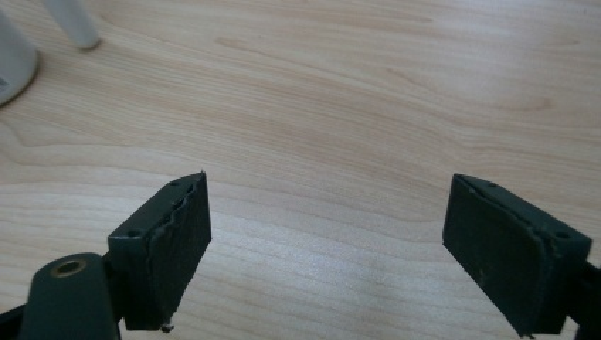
Input: Looking at this photo, would you say the spot at pixel [282, 77] is nearer to the camera than the spot at pixel [437, 207]?
Output: No.
Input: Is the camera closer to the spot at pixel [271, 289] than to the spot at pixel [535, 64]?
Output: Yes.
Input: i need the depth for the spot at pixel [41, 259]
Output: ~5.5 inches.
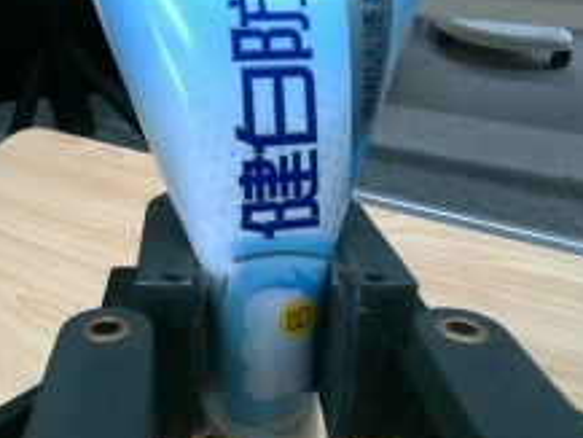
Input: Looking at this photo, would you say the spot at pixel [377, 288] is nearer to the camera than the spot at pixel [439, 100]?
Output: Yes.
Input: Is the camera closer to the spot at pixel [41, 73] than to the spot at pixel [218, 283]?
Output: No.
Input: i need the depth for the spot at pixel [533, 323]
Output: ~14.6 inches.
